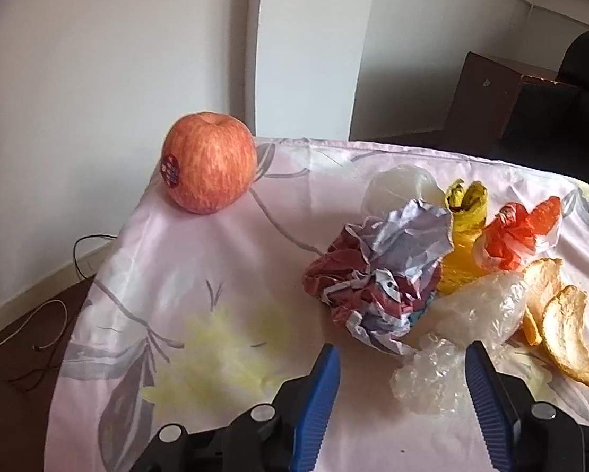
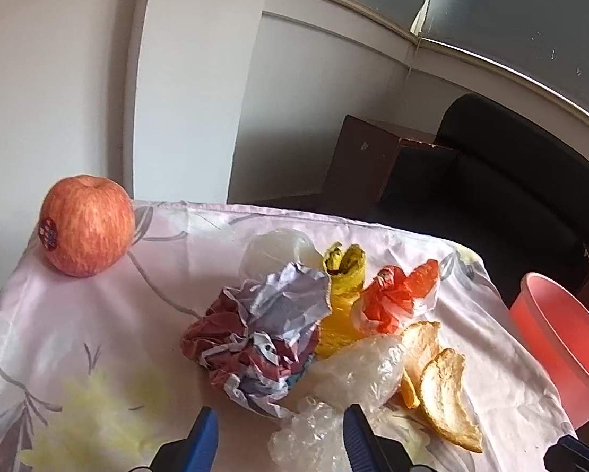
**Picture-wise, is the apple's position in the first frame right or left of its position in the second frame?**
Right.

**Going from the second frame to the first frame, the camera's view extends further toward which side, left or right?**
Left.

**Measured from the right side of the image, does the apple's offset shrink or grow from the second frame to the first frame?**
Shrink.

